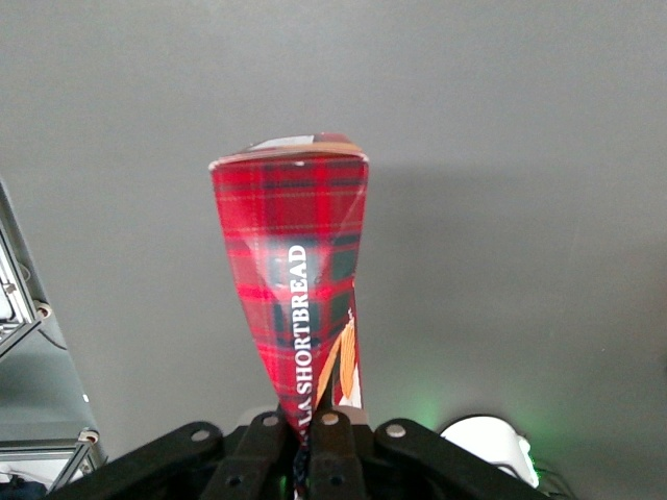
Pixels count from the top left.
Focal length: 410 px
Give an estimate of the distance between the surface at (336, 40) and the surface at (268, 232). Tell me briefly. It comes to 42.8 centimetres.
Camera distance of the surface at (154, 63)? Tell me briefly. 46.5 centimetres or so.
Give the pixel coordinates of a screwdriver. I can't spot any screwdriver.
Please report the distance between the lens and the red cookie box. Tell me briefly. Roughly 10.8 centimetres.
